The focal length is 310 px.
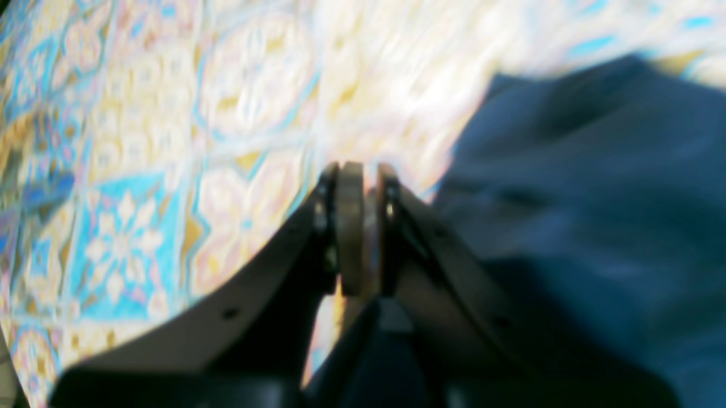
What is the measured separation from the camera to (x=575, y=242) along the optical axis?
0.297ft

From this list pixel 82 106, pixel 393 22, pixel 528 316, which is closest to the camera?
pixel 528 316

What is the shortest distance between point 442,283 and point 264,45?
6.09 inches

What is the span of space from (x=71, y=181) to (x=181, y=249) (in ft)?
0.386

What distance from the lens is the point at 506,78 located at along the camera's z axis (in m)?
0.116

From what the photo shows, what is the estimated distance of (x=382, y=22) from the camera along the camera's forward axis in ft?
0.457

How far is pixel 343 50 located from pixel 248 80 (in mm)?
54

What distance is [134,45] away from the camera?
20.5 cm

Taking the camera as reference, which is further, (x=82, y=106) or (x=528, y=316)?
(x=82, y=106)

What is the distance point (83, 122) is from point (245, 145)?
0.483 ft

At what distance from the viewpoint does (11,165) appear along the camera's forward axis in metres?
0.239

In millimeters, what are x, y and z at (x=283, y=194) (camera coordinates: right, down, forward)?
(-37, -5, 142)

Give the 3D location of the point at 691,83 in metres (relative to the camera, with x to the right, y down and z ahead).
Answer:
(0.102, -0.038, 0.094)

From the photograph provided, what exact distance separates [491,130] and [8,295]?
12.65 inches

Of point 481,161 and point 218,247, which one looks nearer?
point 481,161

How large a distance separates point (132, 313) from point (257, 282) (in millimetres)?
146

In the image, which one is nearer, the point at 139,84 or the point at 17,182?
the point at 139,84

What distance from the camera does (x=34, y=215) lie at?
21.4cm

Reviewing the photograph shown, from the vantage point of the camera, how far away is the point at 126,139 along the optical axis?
0.626 feet

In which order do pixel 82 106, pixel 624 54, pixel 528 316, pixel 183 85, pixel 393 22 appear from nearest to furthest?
pixel 528 316 < pixel 624 54 < pixel 393 22 < pixel 183 85 < pixel 82 106

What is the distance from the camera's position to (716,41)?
3.70 inches

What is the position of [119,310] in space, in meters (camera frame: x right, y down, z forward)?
(-0.132, 0.058, 0.167)

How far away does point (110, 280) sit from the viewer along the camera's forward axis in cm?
17.4
